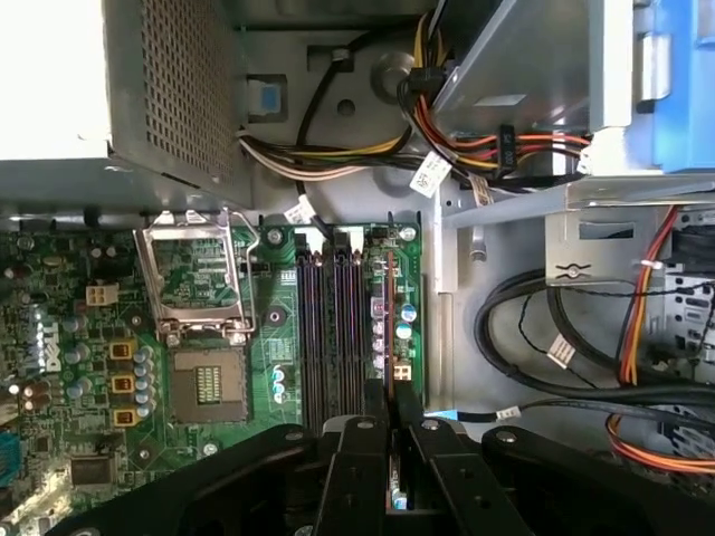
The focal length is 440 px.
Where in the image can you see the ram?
(388, 324)

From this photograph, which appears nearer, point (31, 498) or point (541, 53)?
point (541, 53)

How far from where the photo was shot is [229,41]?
212 millimetres

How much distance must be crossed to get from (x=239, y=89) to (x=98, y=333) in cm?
15.0

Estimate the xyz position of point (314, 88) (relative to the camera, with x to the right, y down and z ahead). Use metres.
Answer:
(-0.024, -0.103, 0.244)

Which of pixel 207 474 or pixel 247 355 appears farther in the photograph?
pixel 247 355

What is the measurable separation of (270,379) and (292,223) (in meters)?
0.087

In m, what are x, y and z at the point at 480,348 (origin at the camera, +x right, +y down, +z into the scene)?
(0.071, 0.044, 0.255)

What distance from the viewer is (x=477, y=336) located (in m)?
0.255

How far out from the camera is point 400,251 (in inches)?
9.57

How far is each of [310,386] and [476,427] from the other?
105 mm

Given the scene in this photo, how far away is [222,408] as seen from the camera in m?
0.242

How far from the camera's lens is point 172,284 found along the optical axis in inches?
9.36

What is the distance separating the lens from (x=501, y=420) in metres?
0.259

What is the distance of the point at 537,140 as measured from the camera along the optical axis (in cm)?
22.3

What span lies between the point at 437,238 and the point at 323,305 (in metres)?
0.075

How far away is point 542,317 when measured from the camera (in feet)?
0.864

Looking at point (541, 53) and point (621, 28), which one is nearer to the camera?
point (621, 28)
